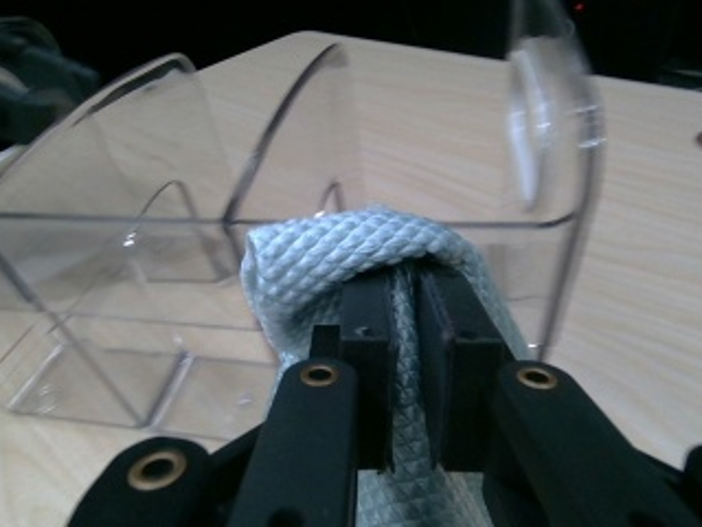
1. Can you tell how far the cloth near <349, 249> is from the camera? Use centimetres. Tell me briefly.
Looking through the camera, the cloth near <349, 249> is about 9.1 centimetres away.
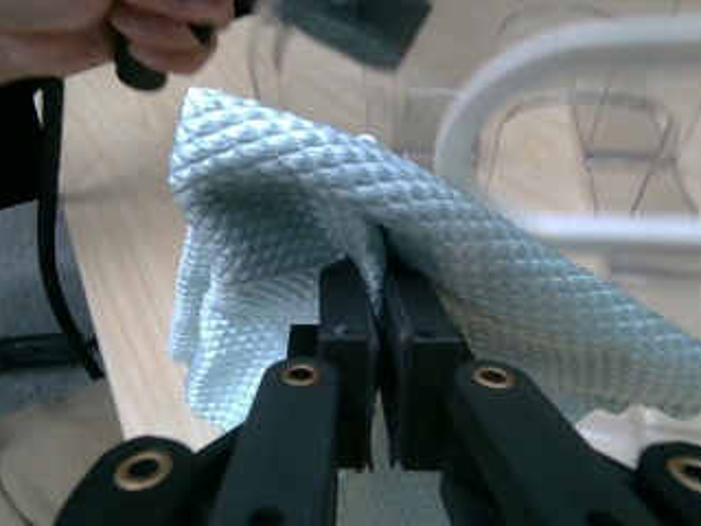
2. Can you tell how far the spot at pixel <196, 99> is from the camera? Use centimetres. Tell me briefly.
Looking through the camera, the spot at pixel <196, 99> is about 8.2 centimetres away.
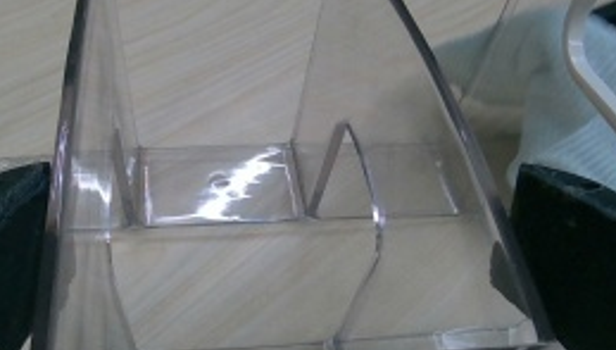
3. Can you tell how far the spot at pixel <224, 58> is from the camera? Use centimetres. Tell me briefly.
Looking through the camera, the spot at pixel <224, 58> is about 31.0 centimetres away.
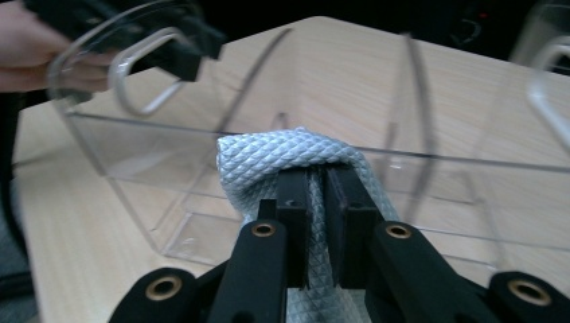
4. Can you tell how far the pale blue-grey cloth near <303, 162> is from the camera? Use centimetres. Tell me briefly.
Looking through the camera, the pale blue-grey cloth near <303, 162> is about 9.3 centimetres away.
